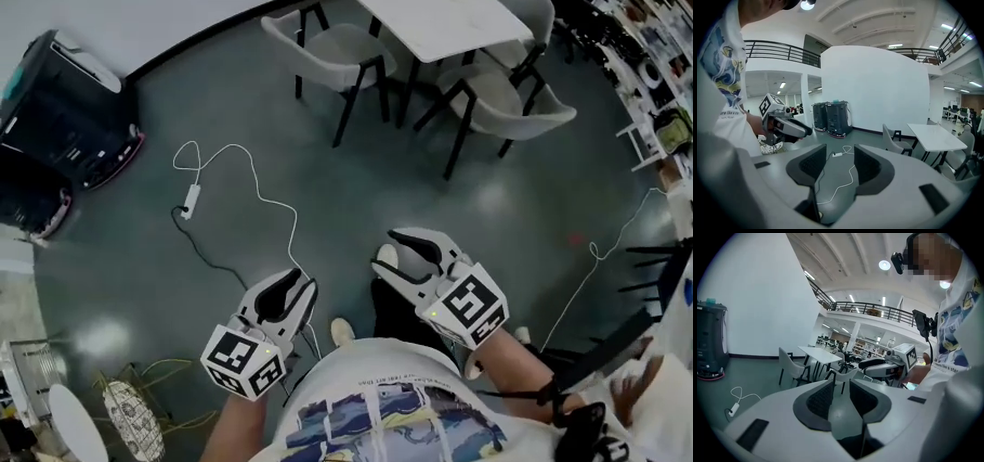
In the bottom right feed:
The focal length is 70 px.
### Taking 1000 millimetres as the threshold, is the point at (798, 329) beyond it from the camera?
Yes

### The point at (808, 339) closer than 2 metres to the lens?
No

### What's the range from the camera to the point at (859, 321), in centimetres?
I'd estimate 343.2 centimetres.

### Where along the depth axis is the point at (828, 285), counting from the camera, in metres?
That's 4.288 metres.

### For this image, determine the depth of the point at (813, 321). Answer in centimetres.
It's about 229.9 centimetres away.

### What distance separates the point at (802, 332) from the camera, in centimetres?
The point at (802, 332) sits about 207.1 centimetres away.

